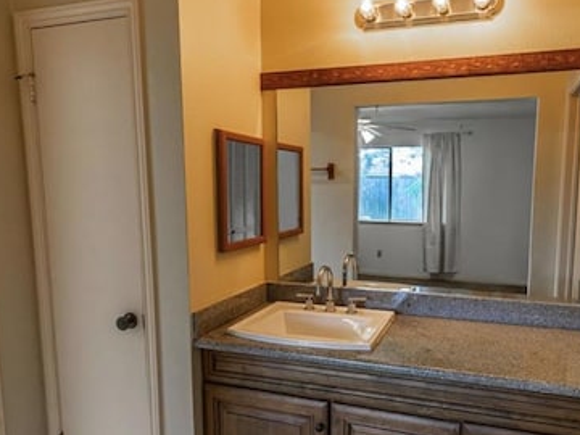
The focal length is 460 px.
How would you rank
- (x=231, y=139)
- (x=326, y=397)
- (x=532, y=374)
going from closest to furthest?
(x=532, y=374) < (x=326, y=397) < (x=231, y=139)

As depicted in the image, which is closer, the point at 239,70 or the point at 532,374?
the point at 532,374

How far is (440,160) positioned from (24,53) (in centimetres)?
185

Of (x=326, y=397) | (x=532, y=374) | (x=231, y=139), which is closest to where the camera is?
(x=532, y=374)

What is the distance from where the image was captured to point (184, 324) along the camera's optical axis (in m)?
1.79

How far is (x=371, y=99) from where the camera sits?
2103mm

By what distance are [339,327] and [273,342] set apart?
383 mm

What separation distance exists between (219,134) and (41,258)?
922 millimetres

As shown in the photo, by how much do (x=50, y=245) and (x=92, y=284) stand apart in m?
0.25

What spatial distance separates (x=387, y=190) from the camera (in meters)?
2.31

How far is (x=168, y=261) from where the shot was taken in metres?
1.80

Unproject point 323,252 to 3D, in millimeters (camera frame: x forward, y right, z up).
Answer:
(2272, 170, -173)

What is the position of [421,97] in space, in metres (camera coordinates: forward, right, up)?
(2.02, 0.58, 0.52)

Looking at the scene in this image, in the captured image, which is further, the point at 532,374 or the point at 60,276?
the point at 60,276

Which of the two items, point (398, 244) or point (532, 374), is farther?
point (398, 244)

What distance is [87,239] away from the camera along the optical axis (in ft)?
6.45

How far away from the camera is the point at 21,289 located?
203 centimetres

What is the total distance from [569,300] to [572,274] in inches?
4.3

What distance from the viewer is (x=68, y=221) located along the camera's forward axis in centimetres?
200

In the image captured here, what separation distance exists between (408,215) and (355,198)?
0.28 meters

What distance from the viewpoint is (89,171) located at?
1.93 meters

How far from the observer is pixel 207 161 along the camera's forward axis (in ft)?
6.14

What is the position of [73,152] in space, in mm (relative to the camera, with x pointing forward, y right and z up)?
(1962, -842, 251)
